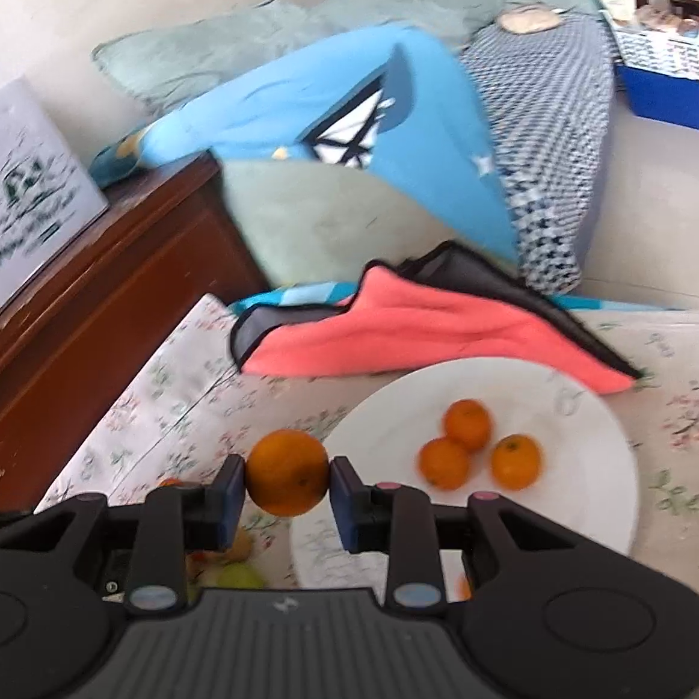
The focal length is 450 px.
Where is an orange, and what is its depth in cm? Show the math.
Pixel: (289, 473)
Edges: (286, 429), (286, 516)
Apparent size = 516 − 429 = 87 px
Physical size ≈ 2.8 cm
Distance from the camera = focal length × physical size ÷ apparent size = 450 × 2.8 ÷ 87 = 14.5 cm
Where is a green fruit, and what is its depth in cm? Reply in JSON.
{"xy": [235, 576], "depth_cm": 24.1}
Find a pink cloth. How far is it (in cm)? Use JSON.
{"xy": [399, 323], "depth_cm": 33.3}
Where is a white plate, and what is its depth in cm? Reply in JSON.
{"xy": [586, 489], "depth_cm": 19.3}
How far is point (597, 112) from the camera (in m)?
0.700
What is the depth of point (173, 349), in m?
0.455
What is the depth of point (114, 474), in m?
0.399
